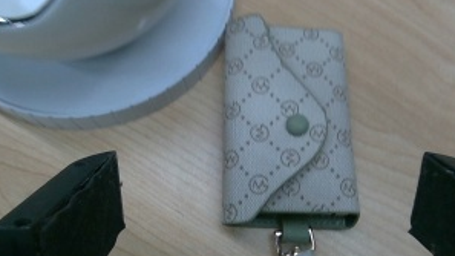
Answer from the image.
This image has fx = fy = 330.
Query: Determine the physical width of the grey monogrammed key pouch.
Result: 60 mm
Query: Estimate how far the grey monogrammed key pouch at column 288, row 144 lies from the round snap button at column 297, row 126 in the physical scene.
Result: 9 mm
